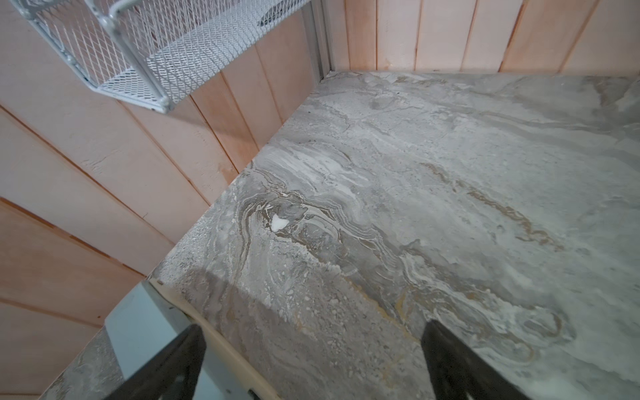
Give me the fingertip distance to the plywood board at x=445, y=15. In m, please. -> 0.401
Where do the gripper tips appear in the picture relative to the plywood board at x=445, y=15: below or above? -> below
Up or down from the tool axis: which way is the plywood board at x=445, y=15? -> up
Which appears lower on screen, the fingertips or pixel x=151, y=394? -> pixel x=151, y=394
